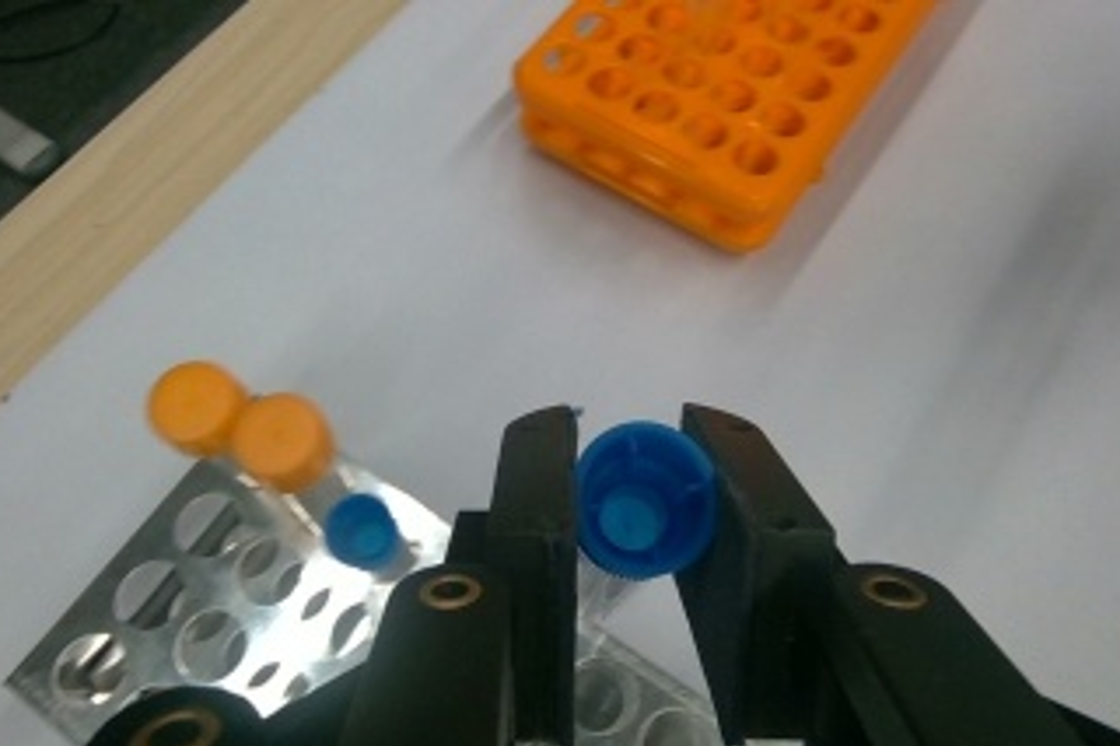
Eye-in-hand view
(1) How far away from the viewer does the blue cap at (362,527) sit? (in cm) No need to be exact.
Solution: 16 cm
